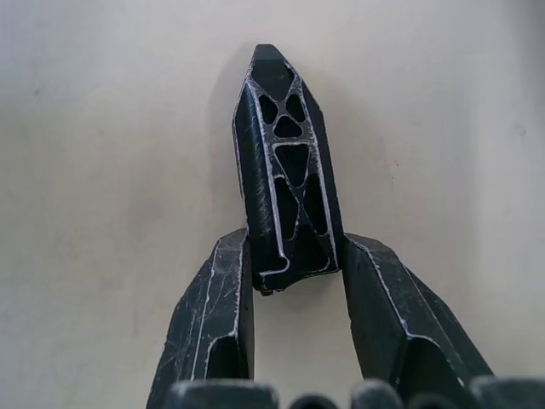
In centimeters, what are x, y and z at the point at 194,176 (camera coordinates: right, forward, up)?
(-2.4, 10.3, 0.8)

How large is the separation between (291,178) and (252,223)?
0.016m

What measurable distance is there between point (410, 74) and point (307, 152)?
0.170 feet

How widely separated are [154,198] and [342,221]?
0.188 ft

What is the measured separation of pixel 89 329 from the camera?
0.097 metres

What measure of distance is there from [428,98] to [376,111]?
0.77 inches

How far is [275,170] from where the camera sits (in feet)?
0.296

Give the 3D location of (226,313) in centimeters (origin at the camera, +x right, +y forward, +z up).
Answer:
(-0.9, 6.3, -2.1)

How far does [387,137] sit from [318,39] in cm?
4.0

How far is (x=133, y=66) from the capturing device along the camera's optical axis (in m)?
0.106

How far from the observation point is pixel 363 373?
7.7cm

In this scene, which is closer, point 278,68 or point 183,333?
point 183,333

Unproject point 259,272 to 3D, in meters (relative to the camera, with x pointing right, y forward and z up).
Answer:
(-0.004, 0.087, -0.018)

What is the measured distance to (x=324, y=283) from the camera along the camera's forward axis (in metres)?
0.099

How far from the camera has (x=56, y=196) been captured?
3.96 inches

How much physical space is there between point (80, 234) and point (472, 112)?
134 mm

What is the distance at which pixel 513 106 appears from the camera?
115 mm

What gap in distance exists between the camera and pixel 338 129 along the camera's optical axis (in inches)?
4.23

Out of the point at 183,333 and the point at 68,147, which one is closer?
the point at 183,333

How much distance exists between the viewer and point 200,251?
101mm
